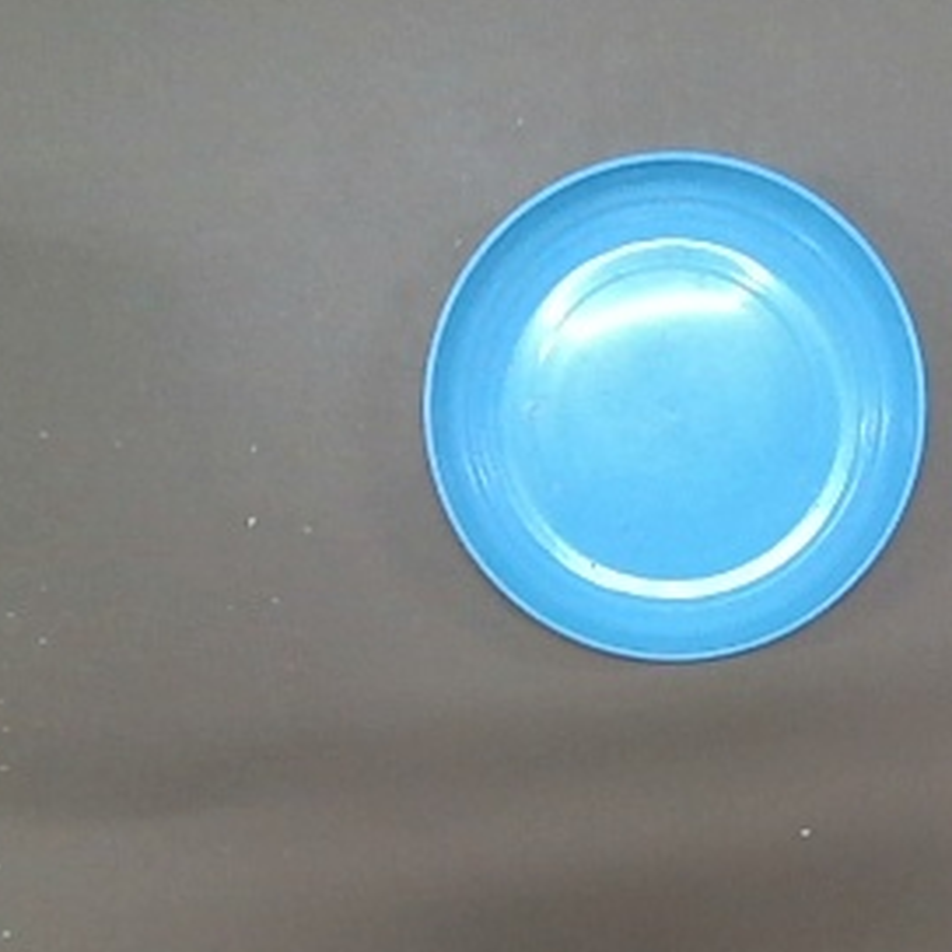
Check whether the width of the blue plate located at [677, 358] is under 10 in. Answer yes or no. yes
